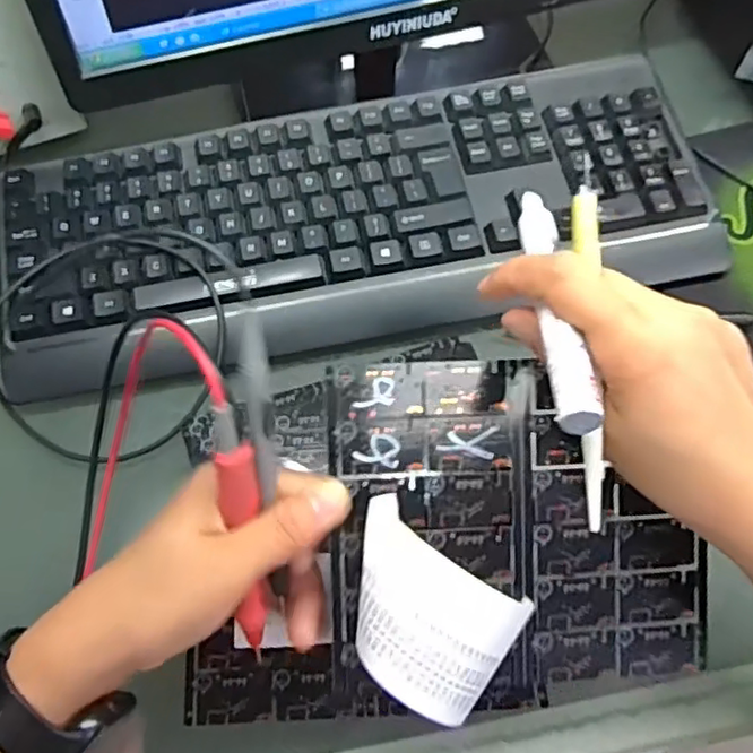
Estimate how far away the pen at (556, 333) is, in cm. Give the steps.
Opposite edges: (535, 193), (586, 435)
True size parallel to the image plane ~ 10.1 cm
Apparent size = sqrt((586 - 535)**2 + (435 - 193)**2) = 247 px
Focal length ~ 720 px
Depth = focal length * true size / apparent size = 720 * 10.1 / 247 = 29.4 cm
